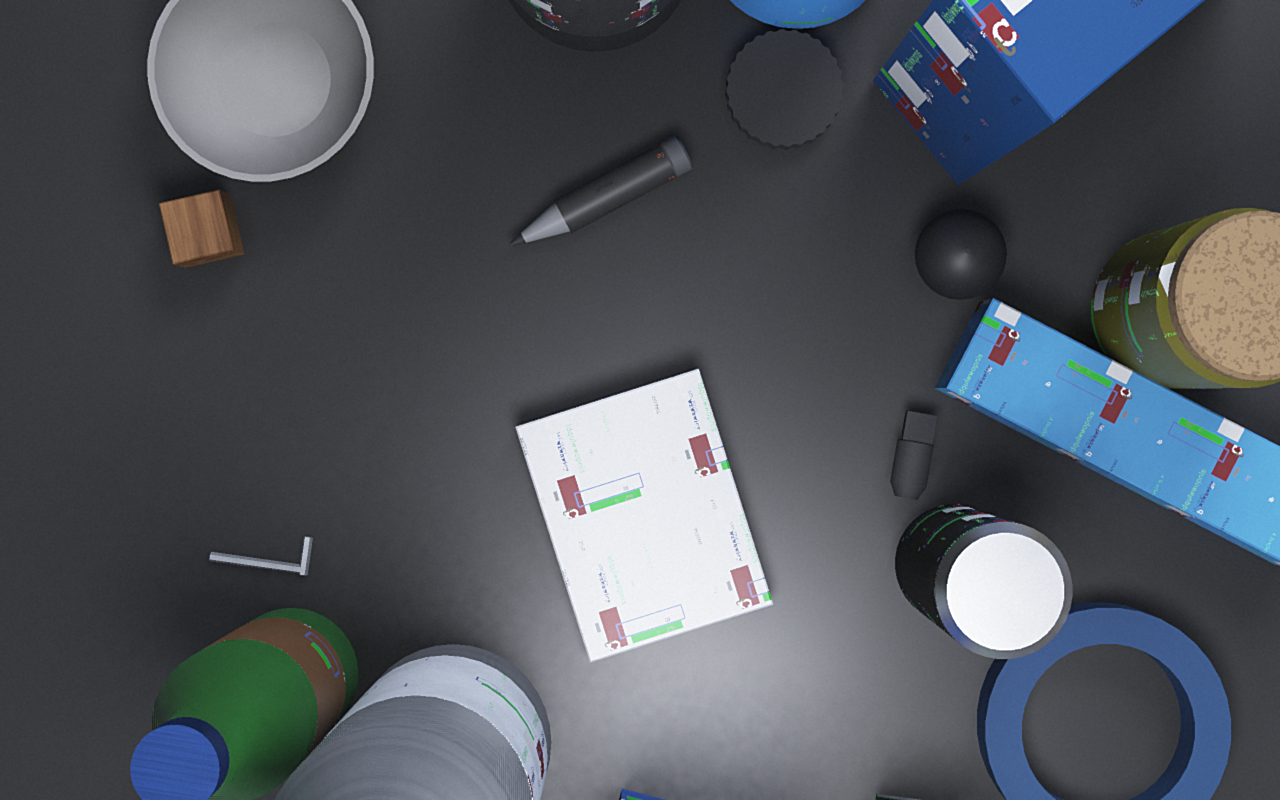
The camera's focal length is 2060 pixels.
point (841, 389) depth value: 36.3 in
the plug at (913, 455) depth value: 35.7 in
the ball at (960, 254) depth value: 34.7 in
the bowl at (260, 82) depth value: 36.1 in
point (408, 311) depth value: 36.3 in
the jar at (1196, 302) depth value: 30.7 in
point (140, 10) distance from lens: 36.3 in
